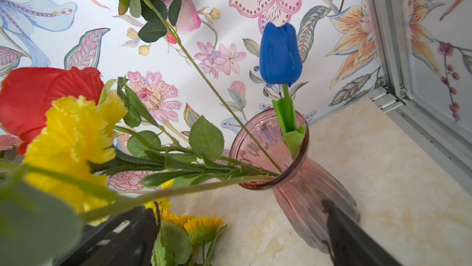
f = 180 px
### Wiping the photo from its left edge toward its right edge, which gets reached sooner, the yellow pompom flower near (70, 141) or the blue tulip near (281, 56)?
The yellow pompom flower.

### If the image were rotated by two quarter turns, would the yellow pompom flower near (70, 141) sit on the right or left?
Right.

